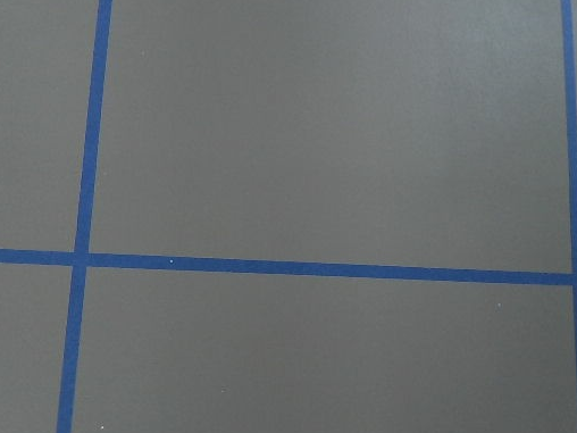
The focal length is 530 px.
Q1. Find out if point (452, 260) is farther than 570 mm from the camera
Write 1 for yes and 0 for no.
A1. 0

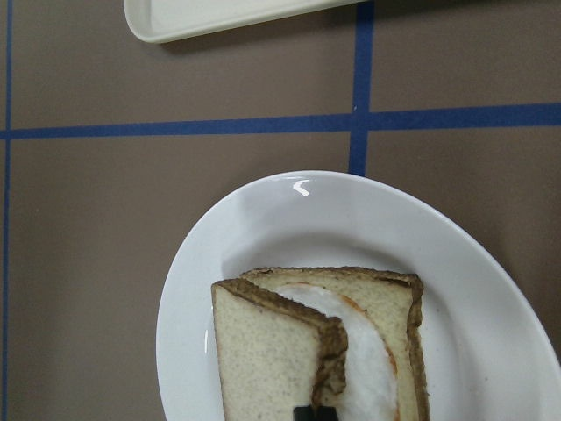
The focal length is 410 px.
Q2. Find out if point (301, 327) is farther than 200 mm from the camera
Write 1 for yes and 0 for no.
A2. 0

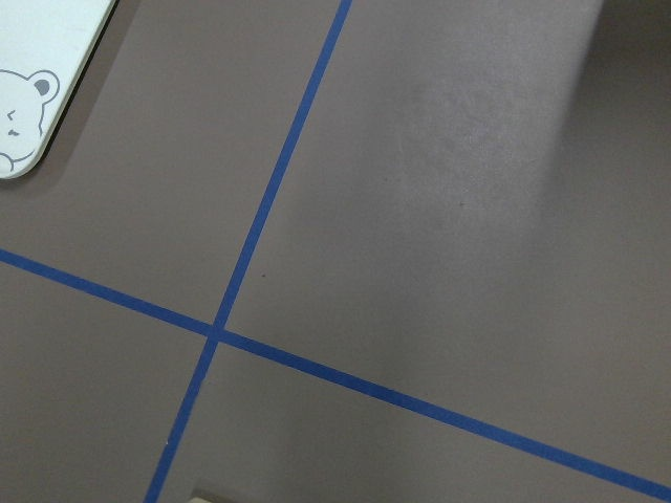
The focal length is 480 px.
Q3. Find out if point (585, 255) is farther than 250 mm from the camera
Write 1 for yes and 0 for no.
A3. 1

